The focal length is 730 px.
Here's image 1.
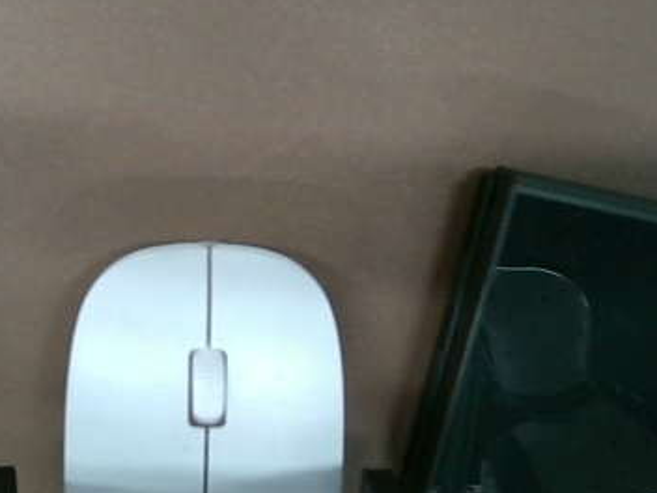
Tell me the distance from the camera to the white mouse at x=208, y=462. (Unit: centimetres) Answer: About 14.1 cm.
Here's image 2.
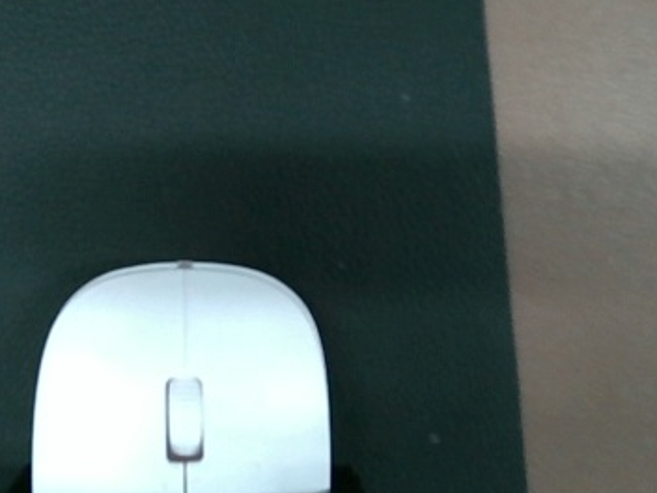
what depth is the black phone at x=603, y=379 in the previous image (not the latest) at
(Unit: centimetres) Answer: About 16.3 cm.
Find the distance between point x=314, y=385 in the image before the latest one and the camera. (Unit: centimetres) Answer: About 14.4 cm.
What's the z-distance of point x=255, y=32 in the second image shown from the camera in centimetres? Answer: About 14.3 cm.
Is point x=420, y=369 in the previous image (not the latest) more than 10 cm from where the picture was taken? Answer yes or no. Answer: Yes.
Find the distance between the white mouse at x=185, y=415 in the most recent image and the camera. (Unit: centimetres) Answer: About 13.3 cm.
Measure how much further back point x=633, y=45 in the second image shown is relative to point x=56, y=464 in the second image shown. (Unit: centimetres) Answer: About 2.7 cm.
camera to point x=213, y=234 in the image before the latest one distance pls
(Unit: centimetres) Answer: About 15.3 cm.
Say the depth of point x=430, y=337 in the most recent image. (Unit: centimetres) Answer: About 15.6 cm.
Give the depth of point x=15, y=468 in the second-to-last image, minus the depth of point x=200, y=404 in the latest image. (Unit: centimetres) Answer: 2.1 cm.
